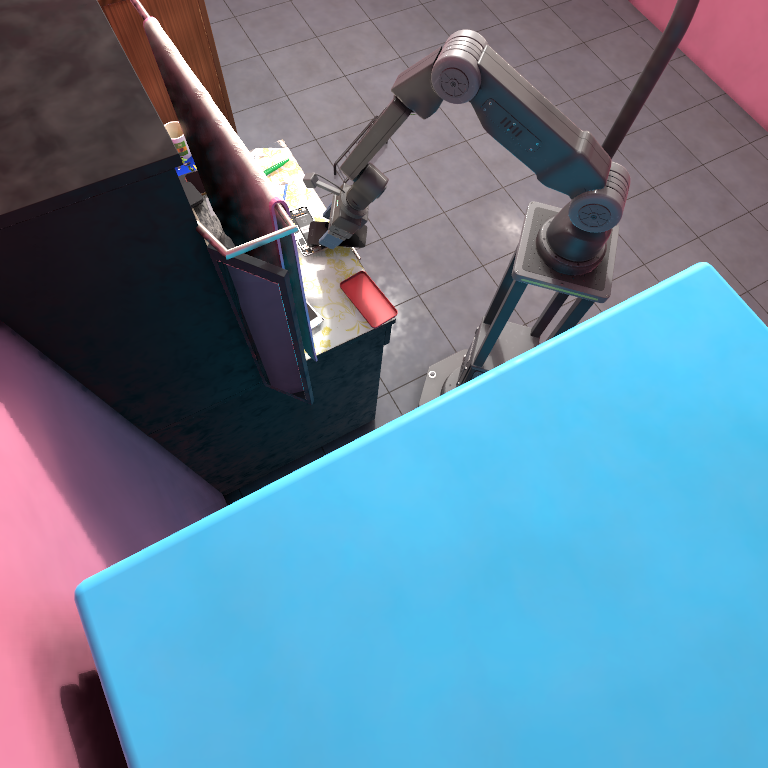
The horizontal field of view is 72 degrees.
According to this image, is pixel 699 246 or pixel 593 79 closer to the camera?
pixel 699 246

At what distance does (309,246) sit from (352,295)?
170 mm

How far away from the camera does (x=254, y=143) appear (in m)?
2.29

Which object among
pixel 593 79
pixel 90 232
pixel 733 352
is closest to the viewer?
pixel 733 352

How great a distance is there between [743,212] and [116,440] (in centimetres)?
260.7

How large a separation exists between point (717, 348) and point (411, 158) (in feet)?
6.72

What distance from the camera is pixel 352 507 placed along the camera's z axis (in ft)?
1.41

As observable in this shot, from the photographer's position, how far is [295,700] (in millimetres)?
375

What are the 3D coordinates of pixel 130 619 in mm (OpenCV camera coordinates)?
(-189, 175, 389)

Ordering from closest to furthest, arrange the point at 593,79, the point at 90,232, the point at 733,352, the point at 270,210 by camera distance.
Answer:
the point at 733,352 < the point at 90,232 < the point at 270,210 < the point at 593,79

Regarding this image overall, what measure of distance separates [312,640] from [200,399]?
744mm

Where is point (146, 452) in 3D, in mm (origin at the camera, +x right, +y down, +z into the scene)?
(-459, 132, 1010)

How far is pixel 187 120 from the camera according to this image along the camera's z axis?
0.87 metres

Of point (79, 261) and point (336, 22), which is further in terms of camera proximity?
point (336, 22)

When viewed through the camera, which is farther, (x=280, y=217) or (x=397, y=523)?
(x=280, y=217)

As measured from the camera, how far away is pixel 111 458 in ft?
2.59

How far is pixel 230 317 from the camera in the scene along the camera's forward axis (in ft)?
2.81

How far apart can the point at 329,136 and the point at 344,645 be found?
2.34m

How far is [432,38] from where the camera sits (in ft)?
8.56

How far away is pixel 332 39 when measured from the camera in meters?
2.57

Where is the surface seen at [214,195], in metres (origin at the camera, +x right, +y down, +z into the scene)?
(-0.330, -0.367, 1.019)

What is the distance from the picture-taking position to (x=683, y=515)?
17.37 inches

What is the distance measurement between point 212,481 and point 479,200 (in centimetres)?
157.1
